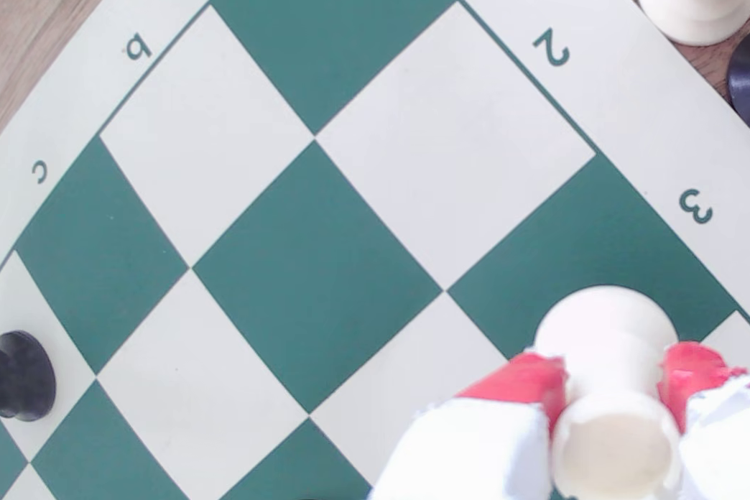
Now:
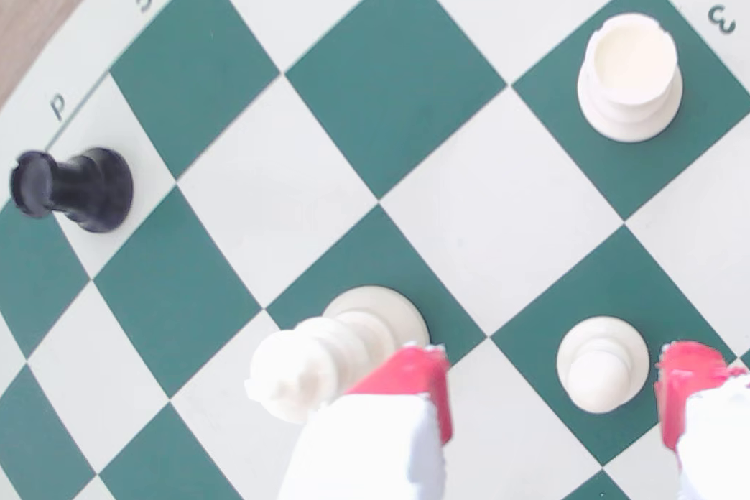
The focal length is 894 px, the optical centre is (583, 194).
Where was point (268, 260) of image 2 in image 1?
[202, 464]
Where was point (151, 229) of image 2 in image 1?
[78, 422]
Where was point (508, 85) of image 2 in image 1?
[443, 290]
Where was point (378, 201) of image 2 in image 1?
[308, 415]
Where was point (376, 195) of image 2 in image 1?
[305, 408]
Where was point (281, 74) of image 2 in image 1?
[189, 268]
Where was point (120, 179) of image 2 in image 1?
[37, 368]
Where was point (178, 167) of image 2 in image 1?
[96, 361]
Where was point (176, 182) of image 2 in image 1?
[95, 376]
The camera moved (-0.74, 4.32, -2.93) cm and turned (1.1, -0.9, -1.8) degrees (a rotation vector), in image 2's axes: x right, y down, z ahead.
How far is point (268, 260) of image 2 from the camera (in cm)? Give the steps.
Same point in image 1: (202, 464)
Lens distortion: too large to triangulate
Estimated depth ≈ 19.0 cm
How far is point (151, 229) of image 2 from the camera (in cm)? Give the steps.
Same point in image 1: (78, 422)
Lens distortion: too large to triangulate
Estimated depth ≈ 19.2 cm
